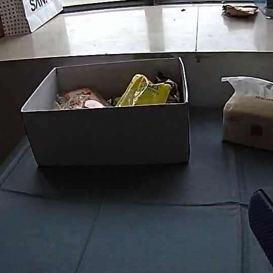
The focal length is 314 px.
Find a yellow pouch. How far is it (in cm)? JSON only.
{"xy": [144, 90], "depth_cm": 58.5}
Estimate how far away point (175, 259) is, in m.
0.37
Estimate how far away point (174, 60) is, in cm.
66.2
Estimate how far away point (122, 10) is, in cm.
115.1
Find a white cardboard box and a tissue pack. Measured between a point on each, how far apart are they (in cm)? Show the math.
White cardboard box: at (109, 133), depth ≈ 53.1 cm
Tissue pack: at (260, 115), depth ≈ 50.4 cm
Offset across the image ≈ 26.4 cm
Depth offset = 53.1 − 50.4 = 2.7 cm
Total distance = √(offset across the image² + depth offset²) = √(26.4² + 2.7²) = 26.5 cm
